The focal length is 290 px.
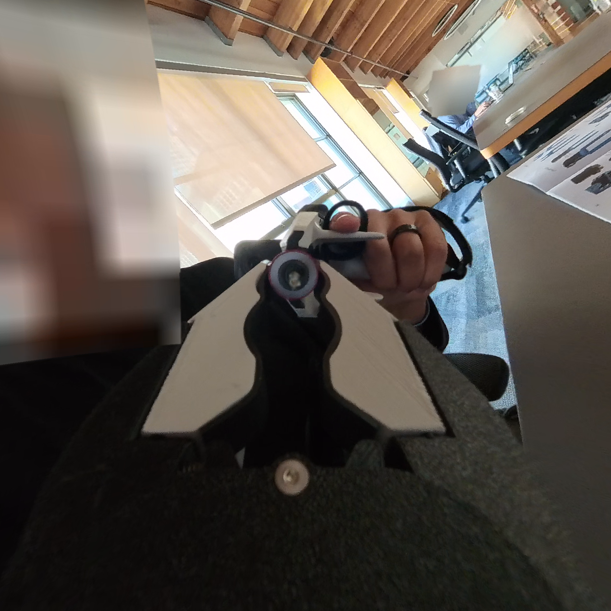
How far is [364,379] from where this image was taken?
76 mm

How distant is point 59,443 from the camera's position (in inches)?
9.38

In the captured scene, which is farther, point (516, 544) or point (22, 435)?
point (22, 435)

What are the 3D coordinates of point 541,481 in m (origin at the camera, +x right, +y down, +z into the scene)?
(0.109, 0.081, 0.142)

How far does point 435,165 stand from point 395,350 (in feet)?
9.945

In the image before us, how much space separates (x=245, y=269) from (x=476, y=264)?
222.8 centimetres

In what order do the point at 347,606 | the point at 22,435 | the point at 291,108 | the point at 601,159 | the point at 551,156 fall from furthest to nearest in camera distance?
the point at 291,108 → the point at 551,156 → the point at 601,159 → the point at 22,435 → the point at 347,606

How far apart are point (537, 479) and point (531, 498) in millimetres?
121

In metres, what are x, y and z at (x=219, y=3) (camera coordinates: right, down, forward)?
(-0.721, -2.523, 2.259)

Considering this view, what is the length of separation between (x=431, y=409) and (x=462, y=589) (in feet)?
0.104

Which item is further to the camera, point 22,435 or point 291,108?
point 291,108

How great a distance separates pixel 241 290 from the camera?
10.8 cm

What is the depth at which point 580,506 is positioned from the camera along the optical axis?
127mm

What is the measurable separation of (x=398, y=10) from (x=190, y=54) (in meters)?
4.453

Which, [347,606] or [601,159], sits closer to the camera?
[347,606]

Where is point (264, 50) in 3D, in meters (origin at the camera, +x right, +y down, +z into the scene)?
(-0.565, -3.426, 3.689)

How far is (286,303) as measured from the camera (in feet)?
1.159

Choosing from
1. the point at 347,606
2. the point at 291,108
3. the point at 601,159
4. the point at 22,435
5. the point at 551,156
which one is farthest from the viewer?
the point at 291,108

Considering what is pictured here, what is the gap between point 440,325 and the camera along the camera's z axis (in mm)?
336

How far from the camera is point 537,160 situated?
459 millimetres

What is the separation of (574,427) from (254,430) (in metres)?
0.163

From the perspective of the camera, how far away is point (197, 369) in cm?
7.7

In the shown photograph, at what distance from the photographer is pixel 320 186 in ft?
11.999
